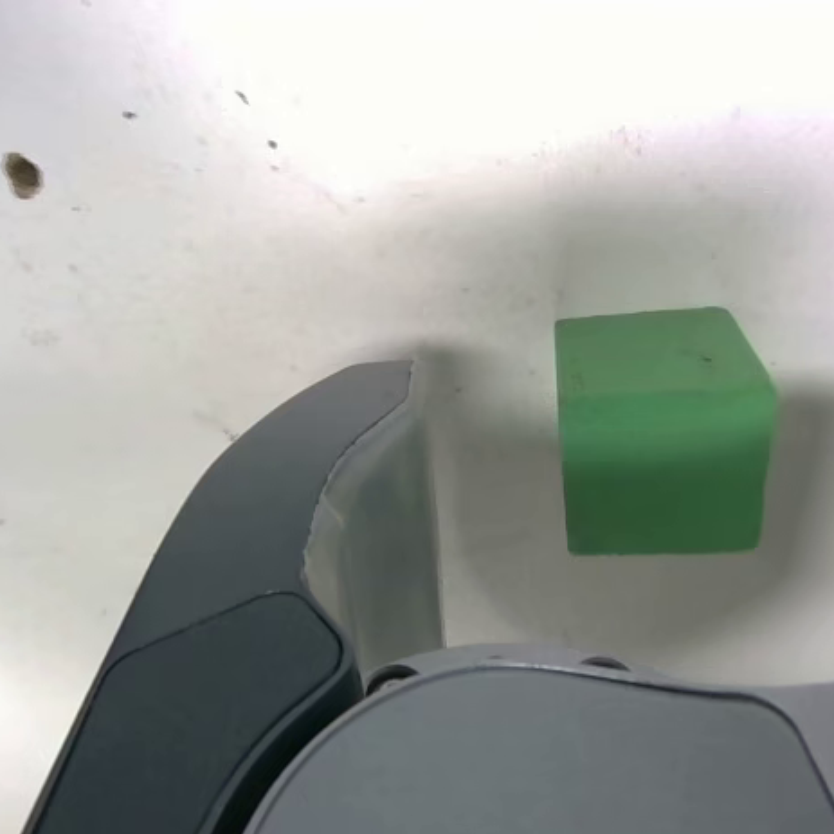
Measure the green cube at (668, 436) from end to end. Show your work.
Real size ~ 5.4 cm
Opposite edges: (663, 312), (673, 551)
Size in the image = sqrt((673 - 663)**2 + (551 - 312)**2) = 239 px
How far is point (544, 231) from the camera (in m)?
0.158
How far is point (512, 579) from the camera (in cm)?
21.3
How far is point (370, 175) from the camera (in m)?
0.158
